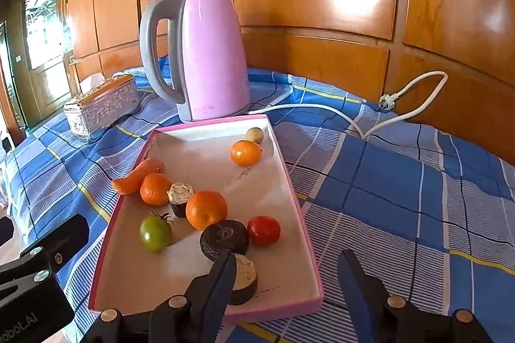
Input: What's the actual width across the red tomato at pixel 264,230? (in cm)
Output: 2.8
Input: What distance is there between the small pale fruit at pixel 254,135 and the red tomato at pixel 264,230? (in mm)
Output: 172
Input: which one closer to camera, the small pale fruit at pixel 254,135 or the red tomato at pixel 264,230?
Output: red tomato
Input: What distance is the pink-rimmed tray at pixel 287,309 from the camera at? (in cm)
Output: 15.2
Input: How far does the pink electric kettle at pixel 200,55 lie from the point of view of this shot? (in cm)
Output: 32.0
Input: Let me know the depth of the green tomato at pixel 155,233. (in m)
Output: 0.193
